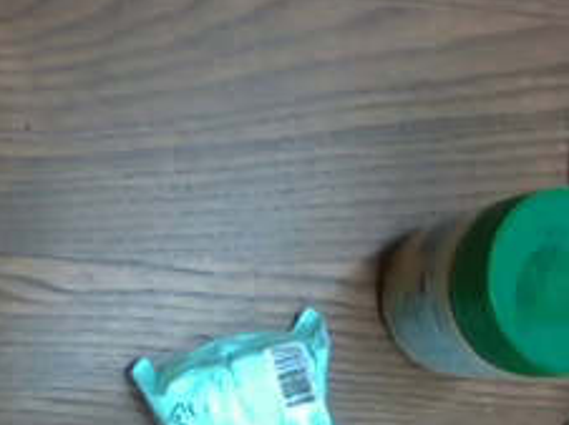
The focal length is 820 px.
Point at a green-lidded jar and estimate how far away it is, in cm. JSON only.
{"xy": [517, 287], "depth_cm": 27.4}
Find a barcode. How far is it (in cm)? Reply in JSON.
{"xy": [288, 360], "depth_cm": 32.1}
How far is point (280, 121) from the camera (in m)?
0.35
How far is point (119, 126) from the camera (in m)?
0.34
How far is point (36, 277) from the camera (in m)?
0.33
